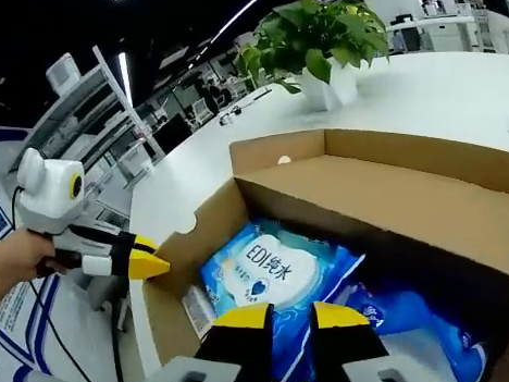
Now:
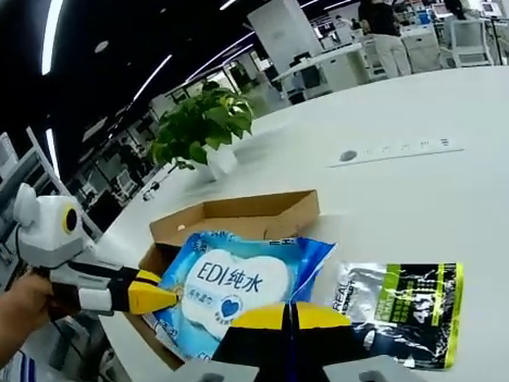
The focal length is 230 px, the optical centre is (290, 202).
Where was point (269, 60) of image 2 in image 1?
hidden
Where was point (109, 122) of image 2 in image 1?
[190, 52]
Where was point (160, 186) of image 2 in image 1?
[243, 112]
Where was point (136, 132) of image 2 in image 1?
[219, 65]
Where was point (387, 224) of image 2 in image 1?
out of view
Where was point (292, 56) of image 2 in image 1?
[393, 14]
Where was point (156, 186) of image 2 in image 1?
[237, 111]
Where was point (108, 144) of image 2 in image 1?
[187, 74]
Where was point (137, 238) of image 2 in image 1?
[203, 167]
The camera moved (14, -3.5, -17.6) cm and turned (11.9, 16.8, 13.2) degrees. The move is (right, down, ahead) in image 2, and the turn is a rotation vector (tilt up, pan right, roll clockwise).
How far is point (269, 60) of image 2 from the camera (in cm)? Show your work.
In image 1: hidden, so can't triangulate
Depth ≈ 493.4 cm
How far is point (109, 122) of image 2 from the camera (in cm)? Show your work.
In image 1: (190, 52)
Lens distortion: too large to triangulate
Depth ≈ 462.2 cm
